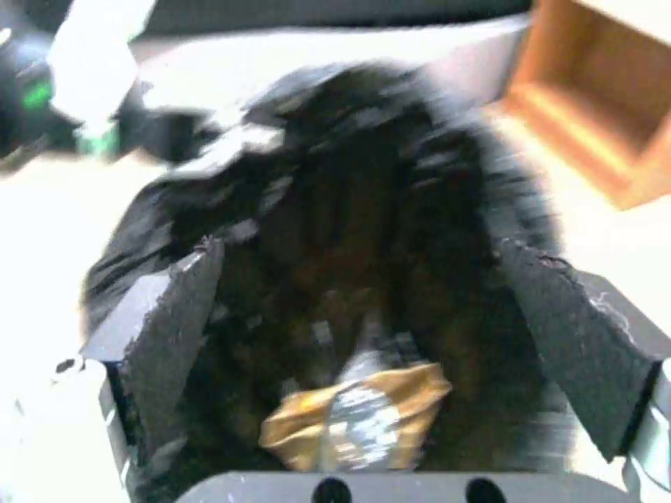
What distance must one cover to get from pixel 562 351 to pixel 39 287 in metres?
0.720

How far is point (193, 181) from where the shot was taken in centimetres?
24.5

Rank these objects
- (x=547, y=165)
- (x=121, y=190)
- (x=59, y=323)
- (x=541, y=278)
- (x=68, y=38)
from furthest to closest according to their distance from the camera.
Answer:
(x=547, y=165), (x=121, y=190), (x=59, y=323), (x=68, y=38), (x=541, y=278)

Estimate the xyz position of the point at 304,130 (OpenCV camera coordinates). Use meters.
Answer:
(-0.028, -0.079, 0.292)

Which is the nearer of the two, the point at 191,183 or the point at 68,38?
the point at 68,38

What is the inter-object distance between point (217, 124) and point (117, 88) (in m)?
0.062

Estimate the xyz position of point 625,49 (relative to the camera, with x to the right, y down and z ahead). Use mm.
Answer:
(818, -431, 961)

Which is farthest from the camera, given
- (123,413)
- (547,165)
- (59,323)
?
(547,165)

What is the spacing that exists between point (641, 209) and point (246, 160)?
1.008 meters

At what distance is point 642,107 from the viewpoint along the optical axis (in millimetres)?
952

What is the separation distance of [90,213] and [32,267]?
120mm

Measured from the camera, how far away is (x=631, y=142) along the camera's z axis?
2.857 feet

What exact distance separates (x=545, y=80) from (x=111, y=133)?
4.016 feet

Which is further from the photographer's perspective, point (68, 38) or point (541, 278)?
point (68, 38)

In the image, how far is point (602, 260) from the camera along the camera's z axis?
726mm

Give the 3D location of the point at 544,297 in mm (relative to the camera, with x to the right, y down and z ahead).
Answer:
(63, 10, 103)

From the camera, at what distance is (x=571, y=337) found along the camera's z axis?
9.3 cm

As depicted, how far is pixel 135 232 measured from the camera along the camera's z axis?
229 millimetres

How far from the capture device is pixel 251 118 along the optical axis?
260 millimetres

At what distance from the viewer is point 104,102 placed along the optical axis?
20.7 cm

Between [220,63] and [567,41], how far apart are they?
102.6 cm

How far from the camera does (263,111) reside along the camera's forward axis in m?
0.265

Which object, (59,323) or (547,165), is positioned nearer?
(59,323)
